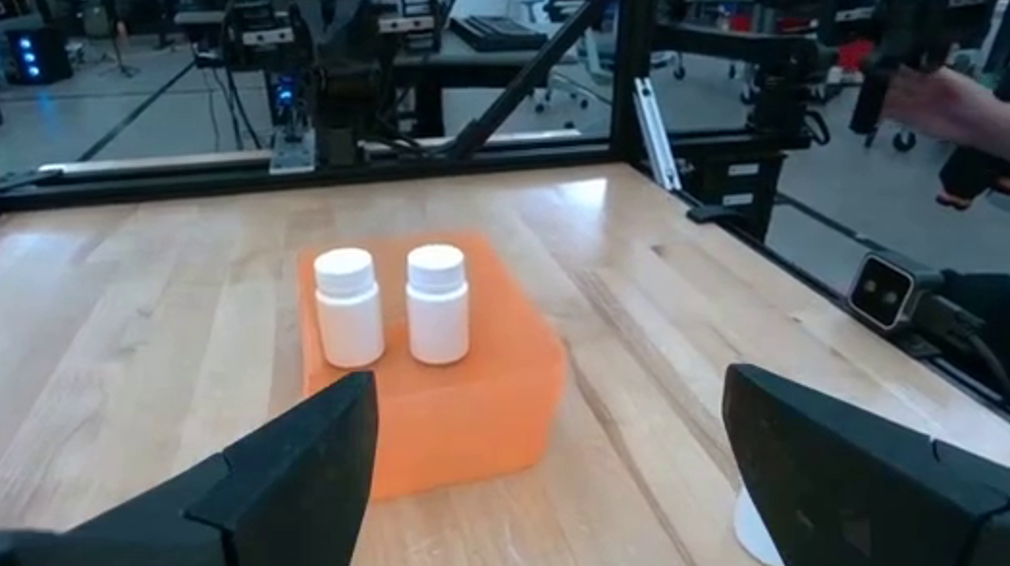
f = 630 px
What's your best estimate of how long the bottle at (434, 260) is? Probably 3 inches.
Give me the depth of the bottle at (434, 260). Estimated at 15 inches.
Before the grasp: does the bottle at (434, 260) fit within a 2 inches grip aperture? Yes
